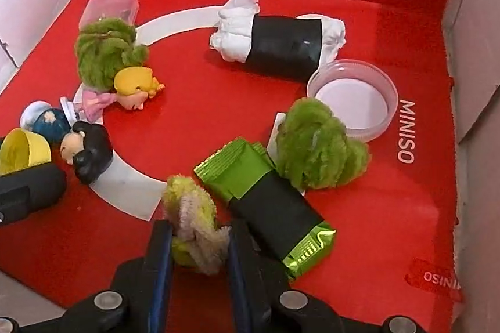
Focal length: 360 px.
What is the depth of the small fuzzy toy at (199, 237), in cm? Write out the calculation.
Actual size ≈ 3.4 cm
Endpoints: (186, 176), (207, 275)
Size in pixels = √((207 - 186)² + (275 - 176)²) = 101 px
Depth = focal length · actual size / size in pixels = 360 · 3.4 / 101 = 12.1 cm
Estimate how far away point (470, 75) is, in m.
0.129
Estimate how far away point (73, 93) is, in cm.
19.2
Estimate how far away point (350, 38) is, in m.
0.173
